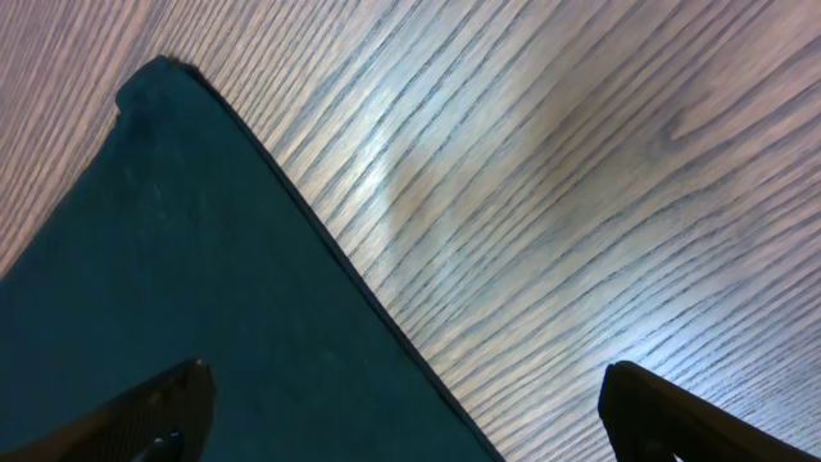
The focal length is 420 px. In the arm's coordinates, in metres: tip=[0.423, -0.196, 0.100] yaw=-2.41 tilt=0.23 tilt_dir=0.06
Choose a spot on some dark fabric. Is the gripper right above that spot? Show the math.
Dark fabric: pixel (181, 265)
Spot straight below the gripper: (448, 243)
Offset right in the picture ≈ -0.146 m
Offset up in the picture ≈ -0.023 m
Picture right, in the arm's axes = (cos(yaw), sin(yaw)) = (cos(-2.41), sin(-2.41)) = (-0.744, -0.668)
Picture up, in the arm's axes = (-sin(yaw), cos(yaw)) = (0.668, -0.744)
Move = offset right * picture right + offset up * picture up = -0.146 * (-0.744, -0.668) + (-0.023) * (0.668, -0.744) = (0.093, 0.115) m
Goal = tip + move = (0.423, -0.196) + (0.093, 0.115) = (0.516, -0.081) m
Length of the move = sqrt(0.093^2 + 0.115^2) = 0.148 m
Lined up (within 0.02 m)? 0.148 >= 0.02, so no
